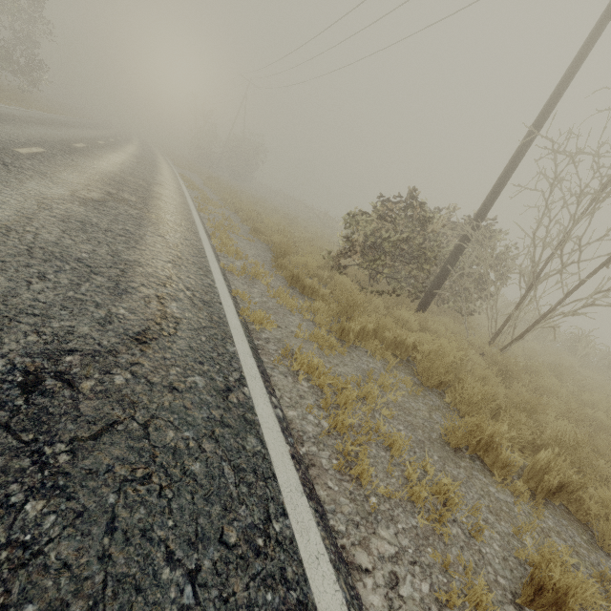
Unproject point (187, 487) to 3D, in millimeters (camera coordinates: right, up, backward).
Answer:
(-603, -930, -1562)

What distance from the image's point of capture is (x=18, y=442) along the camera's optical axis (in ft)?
4.58

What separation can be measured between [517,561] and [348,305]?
13.6 feet

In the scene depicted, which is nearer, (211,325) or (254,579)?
(254,579)

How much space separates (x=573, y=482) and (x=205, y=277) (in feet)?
16.0

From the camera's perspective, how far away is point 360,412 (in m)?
3.05

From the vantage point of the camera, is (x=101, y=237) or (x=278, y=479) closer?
(x=278, y=479)

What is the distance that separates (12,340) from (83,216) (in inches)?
128

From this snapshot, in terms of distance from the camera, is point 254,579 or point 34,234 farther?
point 34,234

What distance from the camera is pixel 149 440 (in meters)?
1.70

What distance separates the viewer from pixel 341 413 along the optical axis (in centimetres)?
273

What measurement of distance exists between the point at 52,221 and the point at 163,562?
413cm

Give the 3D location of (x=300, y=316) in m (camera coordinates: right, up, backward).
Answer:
(-0.09, -0.18, -5.10)

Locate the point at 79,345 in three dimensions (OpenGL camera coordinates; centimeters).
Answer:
(-156, -27, -211)

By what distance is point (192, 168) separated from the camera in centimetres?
2680

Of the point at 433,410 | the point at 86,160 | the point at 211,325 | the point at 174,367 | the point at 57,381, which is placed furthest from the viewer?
the point at 86,160

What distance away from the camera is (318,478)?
2143mm

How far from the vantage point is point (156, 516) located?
1375mm

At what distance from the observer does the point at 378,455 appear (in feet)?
8.88

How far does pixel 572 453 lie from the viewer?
3777 millimetres

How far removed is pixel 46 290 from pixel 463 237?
8590mm

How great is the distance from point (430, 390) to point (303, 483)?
316cm

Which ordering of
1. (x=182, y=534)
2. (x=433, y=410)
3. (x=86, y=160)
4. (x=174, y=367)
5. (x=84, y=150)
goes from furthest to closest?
1. (x=84, y=150)
2. (x=86, y=160)
3. (x=433, y=410)
4. (x=174, y=367)
5. (x=182, y=534)
